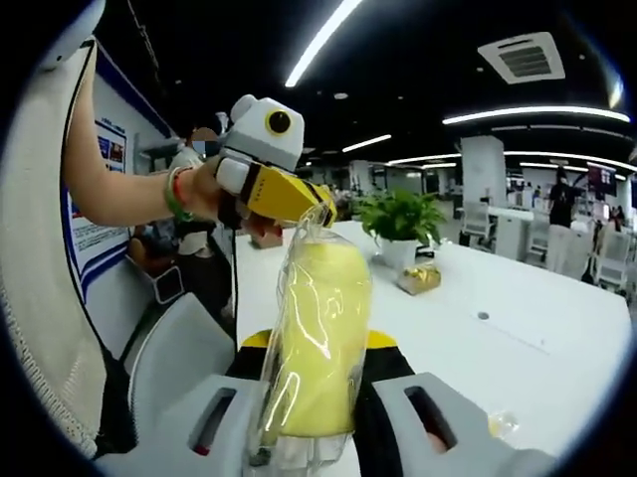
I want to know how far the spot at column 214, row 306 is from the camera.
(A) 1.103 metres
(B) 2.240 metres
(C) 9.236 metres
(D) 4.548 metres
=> (A)
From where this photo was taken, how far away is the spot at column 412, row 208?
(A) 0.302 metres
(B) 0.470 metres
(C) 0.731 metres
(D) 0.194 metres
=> (C)
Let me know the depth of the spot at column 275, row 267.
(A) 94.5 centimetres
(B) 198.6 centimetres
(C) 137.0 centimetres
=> (A)
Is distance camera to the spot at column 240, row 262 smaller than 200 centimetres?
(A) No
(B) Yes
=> (B)
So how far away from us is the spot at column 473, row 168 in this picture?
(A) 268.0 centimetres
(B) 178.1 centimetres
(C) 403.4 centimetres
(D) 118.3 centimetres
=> (C)
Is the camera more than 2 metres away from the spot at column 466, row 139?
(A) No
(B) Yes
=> (B)
